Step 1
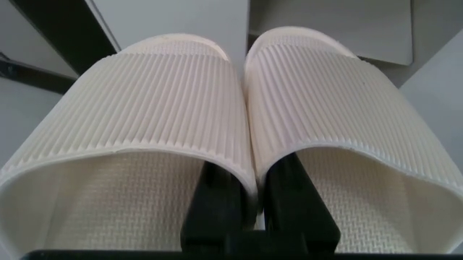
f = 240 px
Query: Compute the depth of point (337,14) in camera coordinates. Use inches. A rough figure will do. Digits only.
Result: 17
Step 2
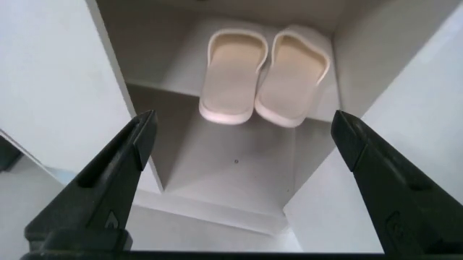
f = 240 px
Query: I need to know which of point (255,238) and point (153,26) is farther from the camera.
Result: point (255,238)
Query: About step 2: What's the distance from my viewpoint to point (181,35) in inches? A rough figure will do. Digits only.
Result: 16
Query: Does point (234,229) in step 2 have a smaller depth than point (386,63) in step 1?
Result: No
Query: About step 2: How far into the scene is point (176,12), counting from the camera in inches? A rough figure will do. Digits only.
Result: 18
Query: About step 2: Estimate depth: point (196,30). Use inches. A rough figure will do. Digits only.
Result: 17
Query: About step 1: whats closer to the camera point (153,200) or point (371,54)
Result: point (153,200)
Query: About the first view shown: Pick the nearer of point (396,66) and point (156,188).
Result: point (156,188)
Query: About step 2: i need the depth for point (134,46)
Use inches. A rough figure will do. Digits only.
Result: 15
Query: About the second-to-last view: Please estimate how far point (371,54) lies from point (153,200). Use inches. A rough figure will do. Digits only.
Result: 17
